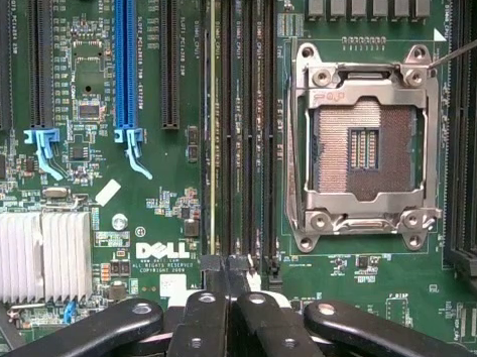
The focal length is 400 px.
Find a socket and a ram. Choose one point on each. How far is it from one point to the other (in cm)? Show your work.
Socket: pixel (367, 147), depth ≈ 19.6 cm
Ram: pixel (211, 92), depth ≈ 19.1 cm
Offset across the image ≈ 8.2 cm
Depth offset = 19.6 - 19.1 = 0.5 cm
Straight-line distance = √(offset across the image² + depth offset²) = √(8.2² + 0.5²) = 8.2 cm
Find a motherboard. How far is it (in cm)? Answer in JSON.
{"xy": [95, 62], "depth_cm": 19.3}
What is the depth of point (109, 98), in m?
0.194
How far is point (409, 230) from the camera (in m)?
0.196
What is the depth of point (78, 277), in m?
0.188
